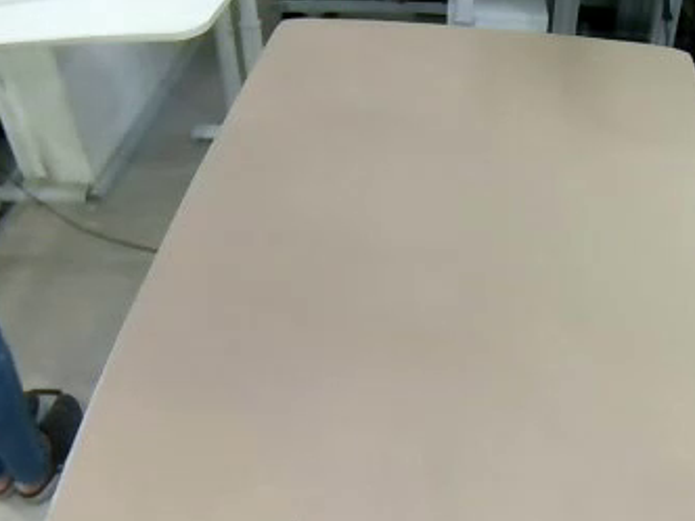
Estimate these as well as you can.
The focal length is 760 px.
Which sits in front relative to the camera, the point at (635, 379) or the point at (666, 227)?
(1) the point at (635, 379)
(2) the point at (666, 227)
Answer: (1)
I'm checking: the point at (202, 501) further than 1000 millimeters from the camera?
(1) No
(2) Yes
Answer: (1)
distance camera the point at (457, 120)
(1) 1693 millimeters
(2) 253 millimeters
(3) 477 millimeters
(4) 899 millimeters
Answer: (4)
